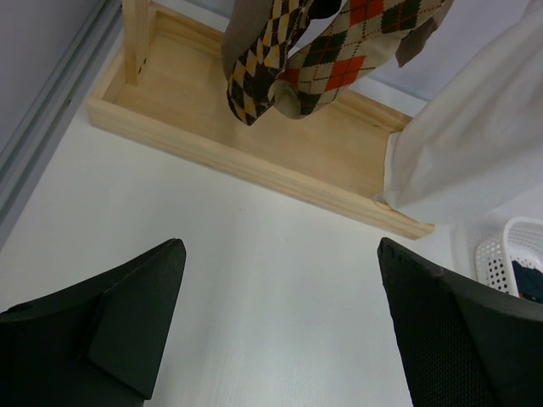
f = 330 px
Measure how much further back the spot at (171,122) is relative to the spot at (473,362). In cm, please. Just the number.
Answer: 44.9
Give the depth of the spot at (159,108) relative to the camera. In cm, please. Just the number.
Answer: 52.3
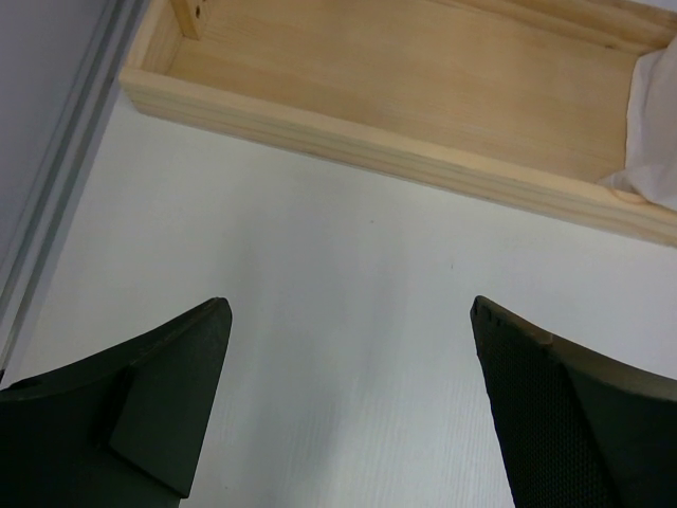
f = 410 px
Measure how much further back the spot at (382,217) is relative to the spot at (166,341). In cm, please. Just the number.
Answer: 29.2
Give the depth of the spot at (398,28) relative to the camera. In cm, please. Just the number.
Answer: 44.7
